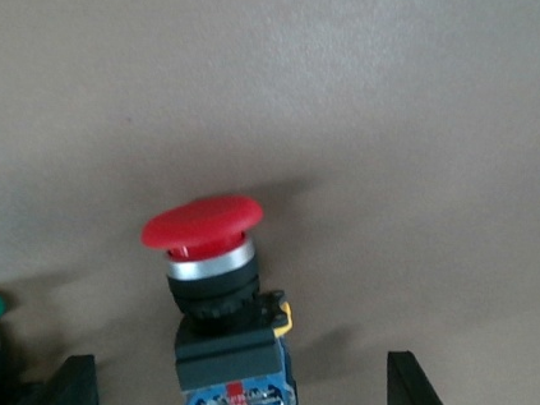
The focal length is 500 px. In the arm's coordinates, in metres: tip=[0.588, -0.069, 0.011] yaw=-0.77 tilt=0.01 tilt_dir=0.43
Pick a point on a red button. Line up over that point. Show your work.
Red button: pixel (215, 307)
Where the gripper would land: (242, 362)
Gap right in the picture ~ -0.007 m
Gap up in the picture ~ 0.021 m
Picture right, in the arm's axes = (cos(yaw), sin(yaw)) = (cos(-0.77), sin(-0.77)) = (0.718, -0.696)
Picture up, in the arm's axes = (-sin(yaw), cos(yaw)) = (0.696, 0.718)
Move = gap right * picture right + gap up * picture up = -0.007 * (0.718, -0.696) + 0.021 * (0.696, 0.718) = (0.010, 0.020) m
New position = tip + move = (0.588, -0.069) + (0.010, 0.020) = (0.598, -0.049) m
Length of the move = sqrt(0.010**2 + 0.020**2) = 0.022 m
Lined up already (within 0.02 m)? 0.022 >= 0.02, so no
